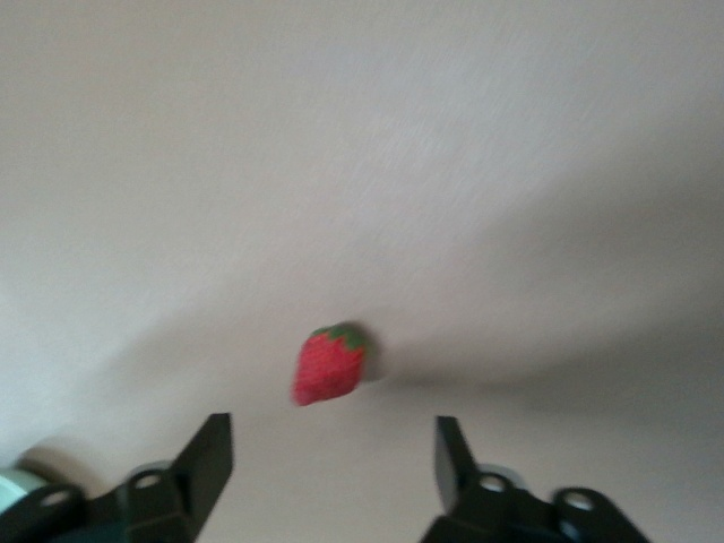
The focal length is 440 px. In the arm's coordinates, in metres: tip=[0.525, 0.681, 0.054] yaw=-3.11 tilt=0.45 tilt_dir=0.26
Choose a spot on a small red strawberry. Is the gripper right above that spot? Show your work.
Small red strawberry: pixel (333, 353)
Spot straight below the gripper: (389, 374)
Offset right in the picture ~ -0.020 m
Offset up in the picture ~ 0.016 m
Picture right, in the arm's axes = (cos(yaw), sin(yaw)) = (cos(-3.11), sin(-3.11)) = (-1.000, -0.032)
Picture up, in the arm's axes = (-sin(yaw), cos(yaw)) = (0.032, -1.000)
Move = offset right * picture right + offset up * picture up = -0.020 * (-1.000, -0.032) + 0.016 * (0.032, -1.000) = (0.021, -0.015) m
New position = tip + move = (0.525, 0.681) + (0.021, -0.015) = (0.546, 0.666) m
Length of the move = sqrt(0.021**2 + (-0.015)**2) = 0.026 m
Lined up (within 0.02 m)? 0.026 >= 0.02, so no
